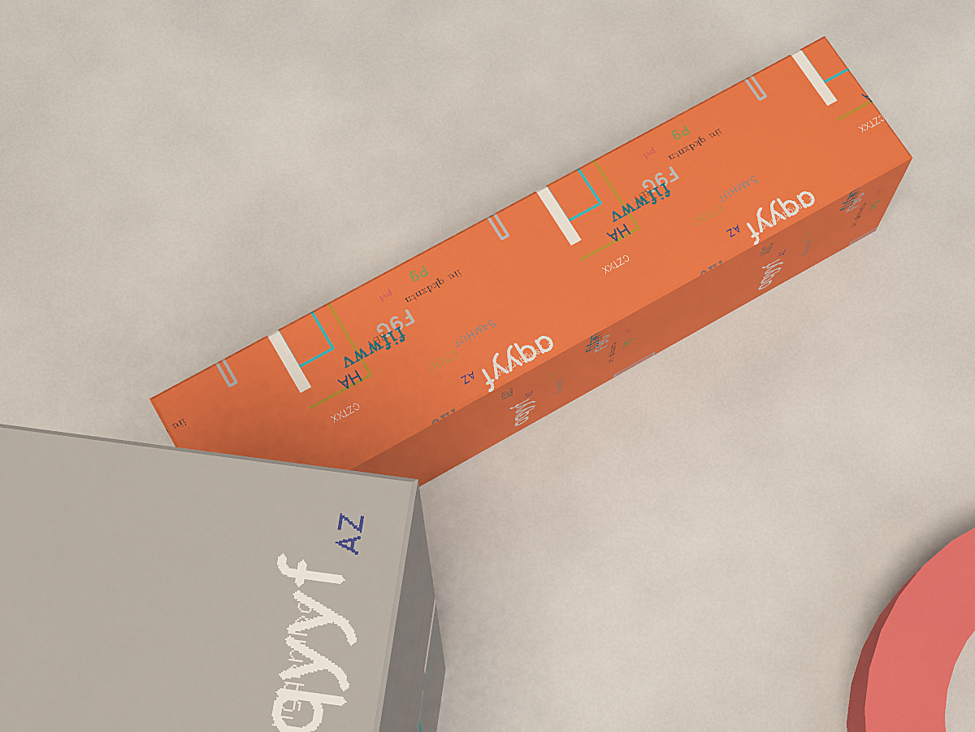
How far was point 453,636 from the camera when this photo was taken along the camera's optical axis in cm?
47.3

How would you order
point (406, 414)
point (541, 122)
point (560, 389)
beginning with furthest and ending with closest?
point (541, 122), point (560, 389), point (406, 414)

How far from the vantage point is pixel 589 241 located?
1.496 ft

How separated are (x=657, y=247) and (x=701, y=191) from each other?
0.019 meters

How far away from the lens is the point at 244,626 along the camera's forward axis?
0.940 feet

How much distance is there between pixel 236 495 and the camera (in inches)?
11.55

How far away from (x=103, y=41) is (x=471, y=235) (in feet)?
0.472

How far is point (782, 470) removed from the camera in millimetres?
488

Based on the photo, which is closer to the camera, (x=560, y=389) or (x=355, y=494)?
(x=355, y=494)

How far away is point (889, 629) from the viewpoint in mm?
449

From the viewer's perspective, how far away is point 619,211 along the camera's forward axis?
459mm

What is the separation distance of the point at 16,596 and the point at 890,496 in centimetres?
26.8

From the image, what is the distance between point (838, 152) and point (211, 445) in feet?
0.571

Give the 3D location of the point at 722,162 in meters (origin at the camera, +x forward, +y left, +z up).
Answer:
(0.463, -0.060, 0.052)

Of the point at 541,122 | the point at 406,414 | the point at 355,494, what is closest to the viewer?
the point at 355,494

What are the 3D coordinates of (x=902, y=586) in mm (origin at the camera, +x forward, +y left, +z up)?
(475, -108, -57)

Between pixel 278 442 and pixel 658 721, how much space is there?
4.80 inches

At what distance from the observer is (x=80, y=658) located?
0.285m

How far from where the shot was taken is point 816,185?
18.14 inches

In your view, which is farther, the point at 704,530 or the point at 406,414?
the point at 704,530

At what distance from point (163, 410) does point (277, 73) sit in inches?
5.05

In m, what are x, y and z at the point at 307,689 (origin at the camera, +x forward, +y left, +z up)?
(0.283, 0.028, -0.050)

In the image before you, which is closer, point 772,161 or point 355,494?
point 355,494
